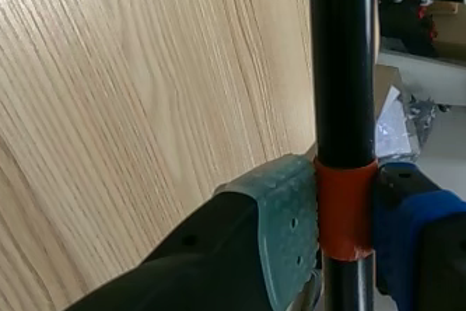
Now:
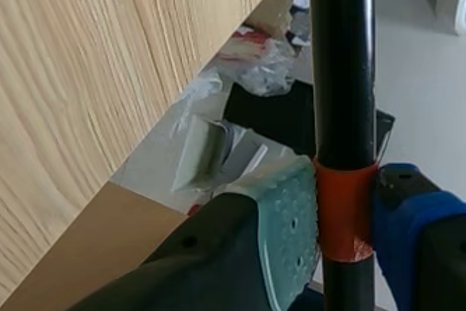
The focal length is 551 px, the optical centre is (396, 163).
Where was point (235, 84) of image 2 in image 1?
hidden
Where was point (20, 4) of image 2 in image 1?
[202, 116]
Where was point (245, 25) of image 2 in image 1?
hidden
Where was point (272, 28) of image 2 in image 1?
hidden
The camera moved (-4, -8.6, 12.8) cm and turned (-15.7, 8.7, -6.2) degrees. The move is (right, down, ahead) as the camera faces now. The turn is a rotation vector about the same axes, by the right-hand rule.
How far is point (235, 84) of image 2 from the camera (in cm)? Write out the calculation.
In image 1: hidden, so can't triangulate
Estimated depth ~ 199.5 cm
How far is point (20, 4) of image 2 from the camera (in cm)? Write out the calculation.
In image 1: (202, 116)
Lens distortion: too large to triangulate
Estimated depth ~ 18.6 cm
